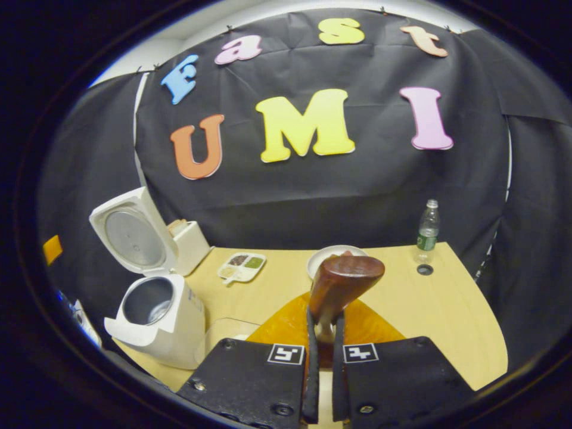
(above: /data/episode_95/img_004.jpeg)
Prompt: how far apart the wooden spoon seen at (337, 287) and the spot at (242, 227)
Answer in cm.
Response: 80.4 centimetres

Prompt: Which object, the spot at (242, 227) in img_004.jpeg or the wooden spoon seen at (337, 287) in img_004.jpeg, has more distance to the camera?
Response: The spot at (242, 227) in img_004.jpeg

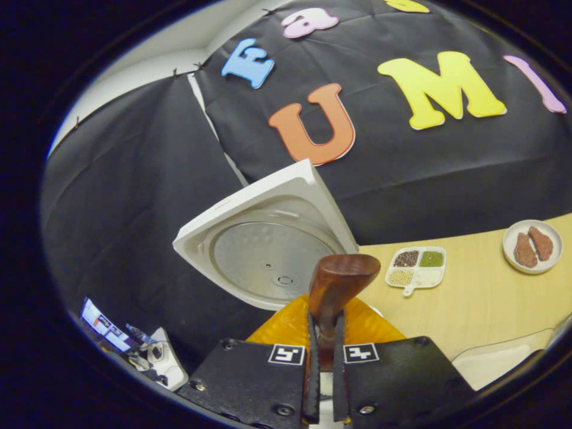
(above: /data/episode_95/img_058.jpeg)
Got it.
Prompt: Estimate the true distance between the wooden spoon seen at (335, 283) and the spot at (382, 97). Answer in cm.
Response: 62.9 centimetres

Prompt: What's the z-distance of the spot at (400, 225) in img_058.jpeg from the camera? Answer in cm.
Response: 57.4 centimetres

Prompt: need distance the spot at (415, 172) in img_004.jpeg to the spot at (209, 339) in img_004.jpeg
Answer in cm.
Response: 90.0 centimetres

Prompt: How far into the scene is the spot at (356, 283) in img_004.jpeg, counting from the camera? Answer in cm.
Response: 6.6 centimetres

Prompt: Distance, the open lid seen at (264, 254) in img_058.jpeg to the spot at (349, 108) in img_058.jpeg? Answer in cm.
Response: 57.1 centimetres

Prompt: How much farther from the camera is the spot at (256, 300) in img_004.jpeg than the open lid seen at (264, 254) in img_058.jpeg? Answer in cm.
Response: 27.3 centimetres

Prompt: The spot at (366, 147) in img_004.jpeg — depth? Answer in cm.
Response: 60.8 centimetres

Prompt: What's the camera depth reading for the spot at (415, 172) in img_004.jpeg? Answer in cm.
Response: 56.9 centimetres

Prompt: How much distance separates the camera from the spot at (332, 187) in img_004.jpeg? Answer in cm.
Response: 68.8 centimetres

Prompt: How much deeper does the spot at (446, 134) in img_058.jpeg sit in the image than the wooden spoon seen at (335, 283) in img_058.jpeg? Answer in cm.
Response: 28.9 centimetres

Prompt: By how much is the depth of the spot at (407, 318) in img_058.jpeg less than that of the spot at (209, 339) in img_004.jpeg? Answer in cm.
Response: 6.4 centimetres

